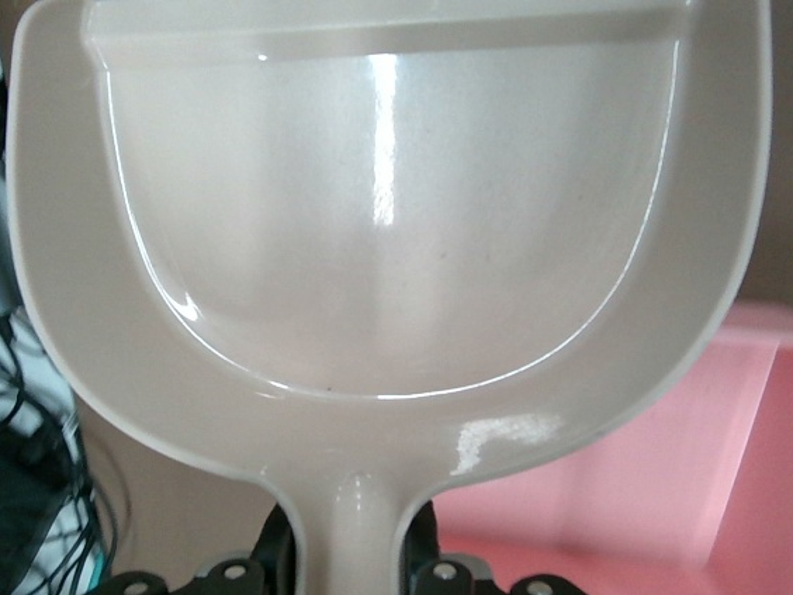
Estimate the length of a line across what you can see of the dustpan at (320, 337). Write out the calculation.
Physical size: about 18.0 cm
Opposite edges: (42, 337), (709, 337)
Size in the image = 709 - 42 = 667 px
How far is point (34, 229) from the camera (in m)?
0.157
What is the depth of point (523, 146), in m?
0.184
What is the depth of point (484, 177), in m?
0.186
